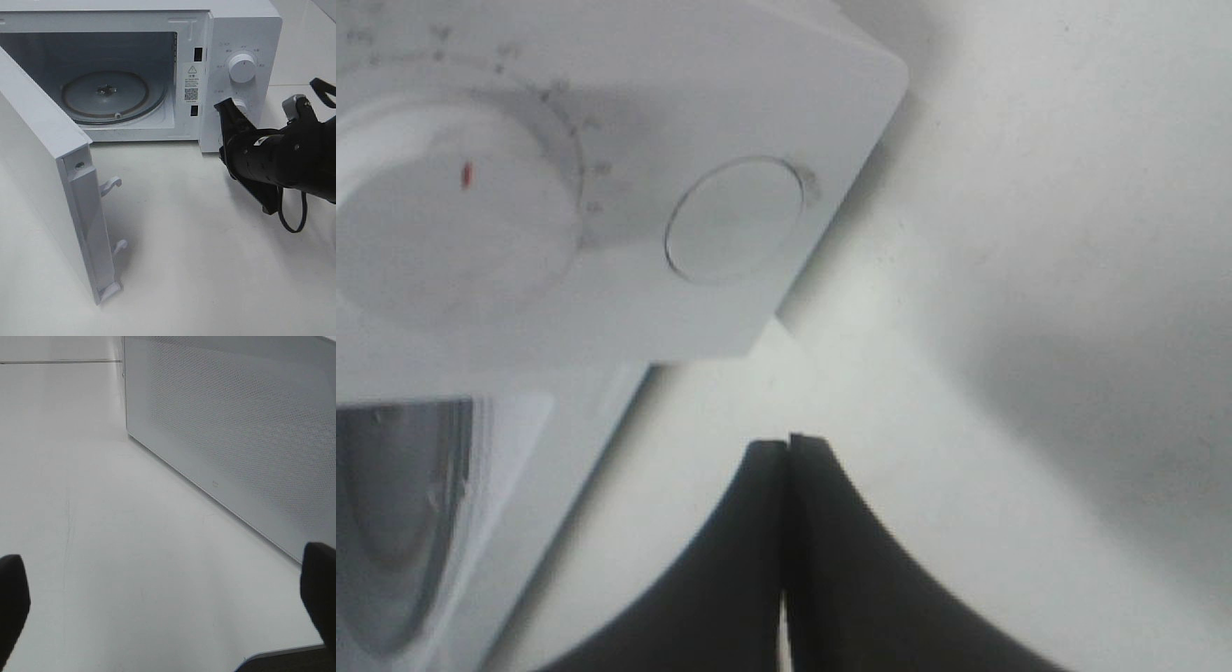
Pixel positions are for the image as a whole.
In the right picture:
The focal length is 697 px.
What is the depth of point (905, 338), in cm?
17.9
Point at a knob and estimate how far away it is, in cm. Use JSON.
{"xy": [455, 210], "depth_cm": 10.2}
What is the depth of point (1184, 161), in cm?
13.1
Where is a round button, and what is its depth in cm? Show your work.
Pixel: (744, 219)
Opposite edges: (678, 274), (790, 163)
Apparent size = √((790 − 678)² + (274 − 163)²) = 158 px
True size ≈ 3.5 cm
Distance = focal length × true size / apparent size = 697 × 3.5 / 158 = 15.4 cm
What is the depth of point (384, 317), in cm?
10.7
